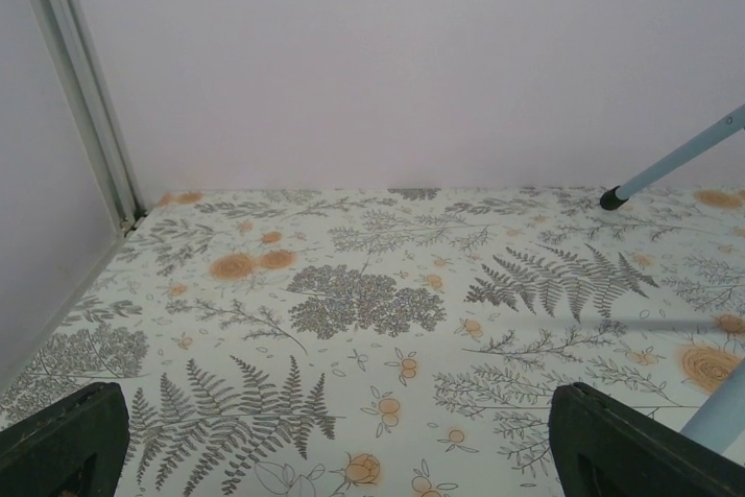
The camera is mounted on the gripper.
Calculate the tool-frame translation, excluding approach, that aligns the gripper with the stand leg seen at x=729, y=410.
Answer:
6 in right; 2 in down
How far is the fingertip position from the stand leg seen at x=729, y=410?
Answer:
6 in
